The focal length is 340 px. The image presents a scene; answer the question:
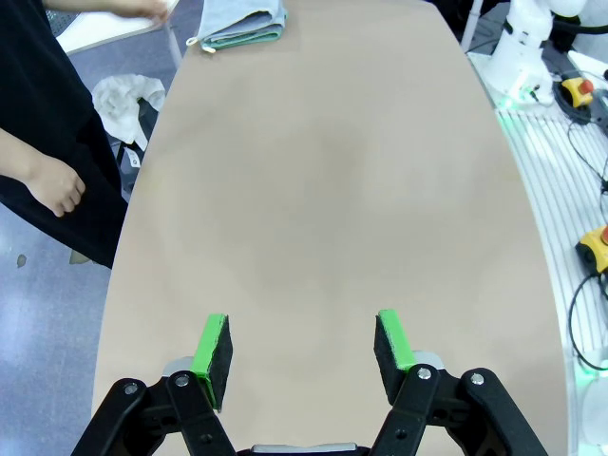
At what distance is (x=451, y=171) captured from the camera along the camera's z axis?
46.8cm

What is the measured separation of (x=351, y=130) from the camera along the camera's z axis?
20.05 inches

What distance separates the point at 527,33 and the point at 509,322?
2.150 ft

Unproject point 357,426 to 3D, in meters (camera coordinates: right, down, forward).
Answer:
(0.059, 0.204, 0.326)

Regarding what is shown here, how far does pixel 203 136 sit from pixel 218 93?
107 mm

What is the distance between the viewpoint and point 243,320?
38.5 centimetres

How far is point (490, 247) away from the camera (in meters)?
0.411

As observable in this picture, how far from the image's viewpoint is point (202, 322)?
1.266 feet

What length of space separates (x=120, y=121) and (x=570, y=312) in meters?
1.534

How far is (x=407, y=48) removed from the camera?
0.615m

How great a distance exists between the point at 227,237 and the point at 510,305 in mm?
374

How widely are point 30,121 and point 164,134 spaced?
10.48 inches

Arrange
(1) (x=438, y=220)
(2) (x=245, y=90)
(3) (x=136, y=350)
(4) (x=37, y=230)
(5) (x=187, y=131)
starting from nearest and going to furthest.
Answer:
(3) (x=136, y=350) → (1) (x=438, y=220) → (5) (x=187, y=131) → (2) (x=245, y=90) → (4) (x=37, y=230)

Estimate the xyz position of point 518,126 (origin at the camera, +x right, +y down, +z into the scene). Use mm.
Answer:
(525, -262, 694)

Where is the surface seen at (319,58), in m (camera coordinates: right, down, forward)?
(0.034, -0.337, 0.602)

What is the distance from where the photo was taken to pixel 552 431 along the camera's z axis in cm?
29.3

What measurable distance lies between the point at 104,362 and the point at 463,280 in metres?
0.461

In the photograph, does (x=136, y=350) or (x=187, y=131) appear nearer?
(x=136, y=350)

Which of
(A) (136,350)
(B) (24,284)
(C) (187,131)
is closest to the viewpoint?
(A) (136,350)

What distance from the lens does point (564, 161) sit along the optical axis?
64.6 cm

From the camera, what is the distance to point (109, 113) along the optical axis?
1.194 metres

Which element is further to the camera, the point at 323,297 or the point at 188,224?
the point at 188,224

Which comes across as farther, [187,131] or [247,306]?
[187,131]
